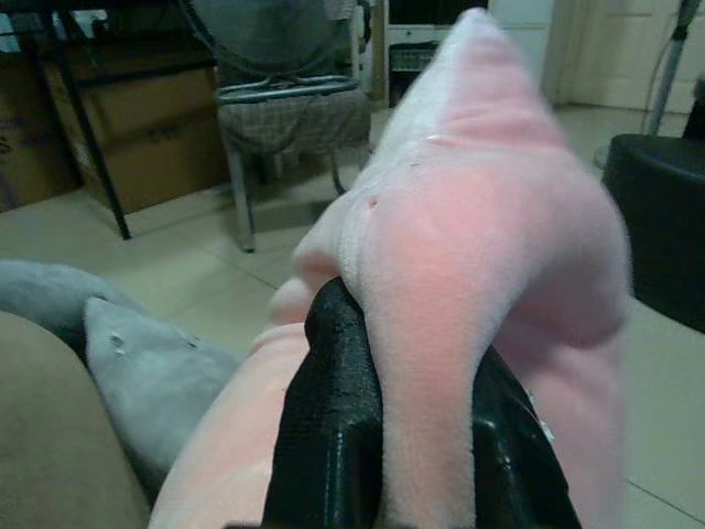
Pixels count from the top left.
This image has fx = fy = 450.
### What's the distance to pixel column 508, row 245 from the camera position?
66 mm

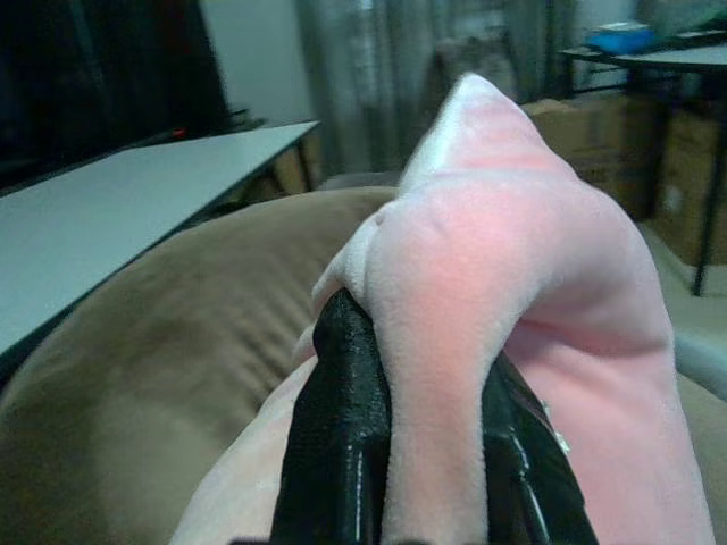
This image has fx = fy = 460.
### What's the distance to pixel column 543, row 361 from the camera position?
109 mm

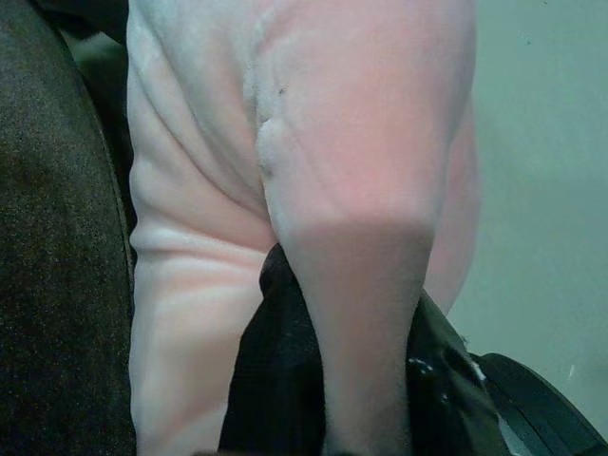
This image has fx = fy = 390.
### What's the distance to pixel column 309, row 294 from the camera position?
62 mm

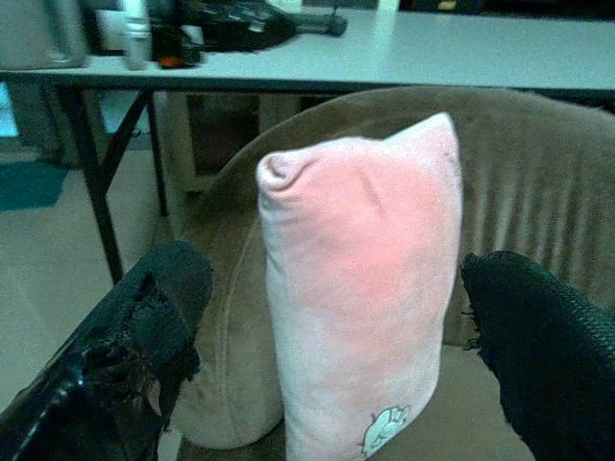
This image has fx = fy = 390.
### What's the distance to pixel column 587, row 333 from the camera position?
65 mm

